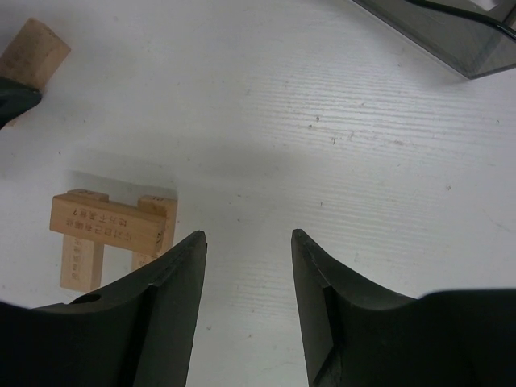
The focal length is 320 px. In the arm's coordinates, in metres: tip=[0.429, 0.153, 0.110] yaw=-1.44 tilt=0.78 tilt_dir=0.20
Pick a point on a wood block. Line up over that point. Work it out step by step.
Wood block: pixel (117, 225)
Where the gripper would land: (260, 211)
Gap right in the picture ≈ -0.093 m
Gap up in the picture ≈ -0.005 m
Picture right, in the arm's axes = (cos(yaw), sin(yaw)) = (cos(-1.44), sin(-1.44)) = (0.130, -0.991)
Picture up, in the arm's axes = (-sin(yaw), cos(yaw)) = (0.991, 0.130)
Move = gap right × picture right + gap up × picture up = -0.093 × (0.130, -0.991) + (-0.005) × (0.991, 0.130) = (-0.017, 0.092) m
New position = tip + move = (0.429, 0.153) + (-0.017, 0.092) = (0.412, 0.245) m
Length of the move = √((-0.017)² + 0.092²) = 0.094 m
Lined up already (within 0.02 m)? 0.094 ≥ 0.02, so no
